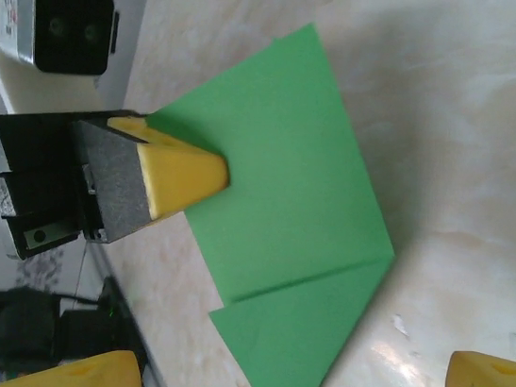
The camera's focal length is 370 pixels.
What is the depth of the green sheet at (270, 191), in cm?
17.4
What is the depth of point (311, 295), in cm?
17.4
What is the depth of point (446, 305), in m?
0.15
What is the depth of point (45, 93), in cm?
18.5
